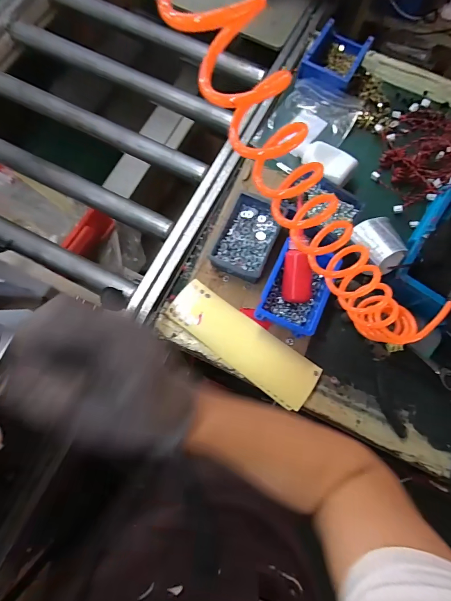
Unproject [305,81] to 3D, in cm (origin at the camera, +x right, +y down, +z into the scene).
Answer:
(16.0, -43.9, 64.6)

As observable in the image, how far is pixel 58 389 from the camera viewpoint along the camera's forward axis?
0.583 feet

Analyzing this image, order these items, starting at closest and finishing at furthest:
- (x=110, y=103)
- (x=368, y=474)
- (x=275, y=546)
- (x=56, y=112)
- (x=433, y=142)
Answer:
1. (x=368, y=474)
2. (x=275, y=546)
3. (x=433, y=142)
4. (x=56, y=112)
5. (x=110, y=103)

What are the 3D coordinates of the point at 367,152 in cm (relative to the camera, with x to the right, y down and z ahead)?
(29.0, -30.3, 65.8)

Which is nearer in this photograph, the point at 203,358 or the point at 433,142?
the point at 203,358

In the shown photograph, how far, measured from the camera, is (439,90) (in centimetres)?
69.7

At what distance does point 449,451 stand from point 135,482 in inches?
20.52

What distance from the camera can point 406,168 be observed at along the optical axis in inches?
24.25

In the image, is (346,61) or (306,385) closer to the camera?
(306,385)

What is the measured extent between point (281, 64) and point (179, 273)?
0.561 m

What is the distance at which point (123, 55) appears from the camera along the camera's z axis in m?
1.185

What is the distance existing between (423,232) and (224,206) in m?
0.344

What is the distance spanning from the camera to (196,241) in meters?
0.590

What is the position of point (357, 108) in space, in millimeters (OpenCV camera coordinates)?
(270, -394, 659)

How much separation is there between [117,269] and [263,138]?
487 millimetres

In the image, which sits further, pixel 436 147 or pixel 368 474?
pixel 436 147

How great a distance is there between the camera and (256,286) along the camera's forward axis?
1.880ft

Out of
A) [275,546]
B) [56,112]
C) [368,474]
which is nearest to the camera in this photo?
[368,474]

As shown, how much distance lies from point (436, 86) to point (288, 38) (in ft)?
1.159

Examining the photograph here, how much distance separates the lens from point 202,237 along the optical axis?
1.943 feet

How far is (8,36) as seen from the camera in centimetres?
77.1

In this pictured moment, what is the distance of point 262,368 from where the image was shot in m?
0.532

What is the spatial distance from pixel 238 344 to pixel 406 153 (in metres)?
0.507
